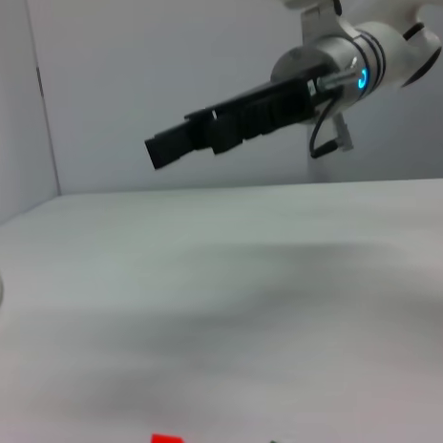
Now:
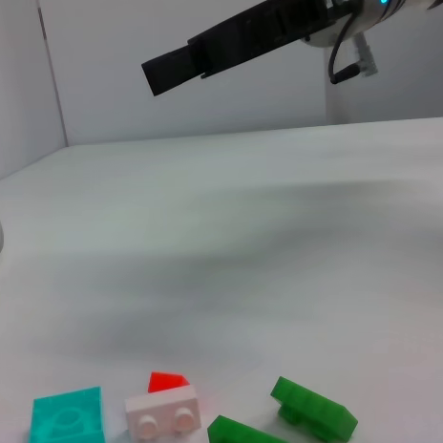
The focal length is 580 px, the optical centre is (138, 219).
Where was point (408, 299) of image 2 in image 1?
[383, 362]
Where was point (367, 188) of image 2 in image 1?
[346, 249]
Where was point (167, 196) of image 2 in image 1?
[159, 250]
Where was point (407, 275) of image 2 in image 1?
[383, 339]
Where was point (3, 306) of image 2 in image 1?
[4, 361]
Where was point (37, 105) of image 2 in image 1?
[33, 156]
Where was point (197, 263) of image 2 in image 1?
[188, 321]
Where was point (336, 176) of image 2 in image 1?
[318, 236]
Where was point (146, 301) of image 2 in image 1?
[142, 358]
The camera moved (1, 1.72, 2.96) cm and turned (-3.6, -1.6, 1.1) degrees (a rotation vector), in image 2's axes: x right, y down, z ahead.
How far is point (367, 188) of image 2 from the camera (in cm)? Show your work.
Match in image 1: (346, 249)
Lens distortion: small
Corrected for the turn = (346, 249) rotated by (3.6, 1.6, -1.1) degrees = (364, 208)
Parallax in y = 208 - 188 = 20 px
Pixels from centre = 208 - 219 = -11 px
Depth = (focal length × move down - pixels from centre × move ahead) / parallax = (580 × 1.72 - (-11) × 2.96) / 20 = (997.6 - (-32.56)) / 20 = 1030.16 / 20 = 51.5 cm
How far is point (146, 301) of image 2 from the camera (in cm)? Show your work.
Match in image 1: (142, 358)
Lens distortion: small
Corrected for the turn = (142, 358) rotated by (3.6, 1.6, -1.1) degrees = (160, 320)
Parallax in y = 320 - 301 = 19 px
Pixels from centre = 320 - 219 = 101 px
Depth = (focal length × move down - pixels from centre × move ahead) / parallax = (580 × 1.72 - 101 × 2.96) / 19 = (997.6 - 298.96) / 19 = 698.64 / 19 = 36.8 cm
